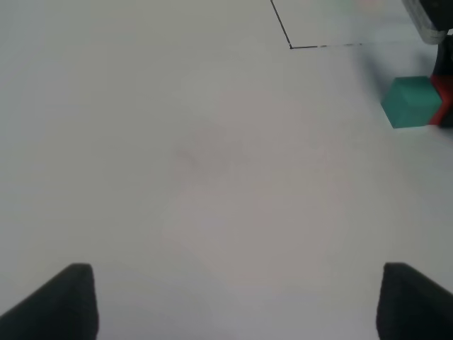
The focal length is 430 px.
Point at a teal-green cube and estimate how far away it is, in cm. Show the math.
Pixel: (413, 100)
Opposite edges: (409, 77), (413, 126)
Size in the image = sqrt((413 - 409)**2 + (126 - 77)**2) = 49 px
Actual size ~ 5.3 cm
Distance = focal length * actual size / size in the image = 430 * 5.3 / 49 = 46.5 cm
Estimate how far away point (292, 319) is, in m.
0.344
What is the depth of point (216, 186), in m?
0.412
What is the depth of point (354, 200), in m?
0.418
